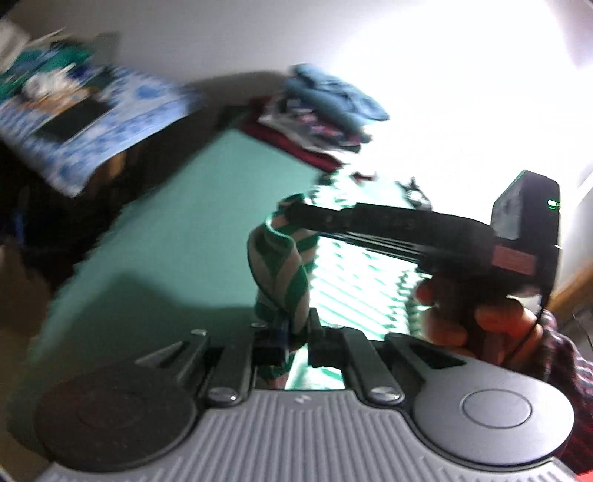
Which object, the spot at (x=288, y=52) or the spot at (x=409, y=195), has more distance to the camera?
the spot at (x=409, y=195)
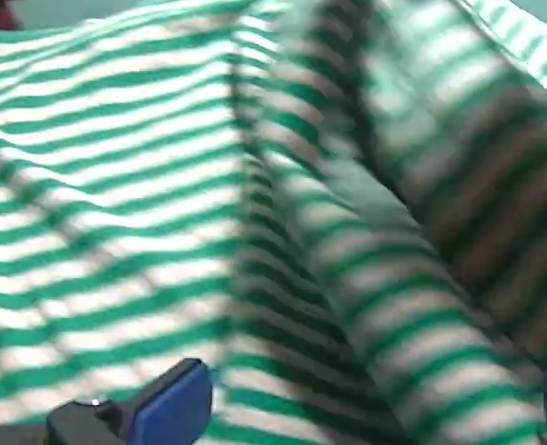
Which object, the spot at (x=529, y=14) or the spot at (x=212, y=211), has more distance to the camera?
the spot at (x=529, y=14)
